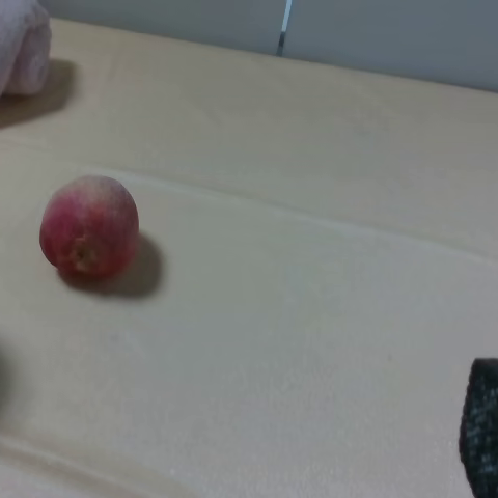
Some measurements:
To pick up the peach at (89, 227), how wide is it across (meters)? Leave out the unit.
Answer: 0.066
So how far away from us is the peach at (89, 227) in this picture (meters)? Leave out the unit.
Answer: 0.415
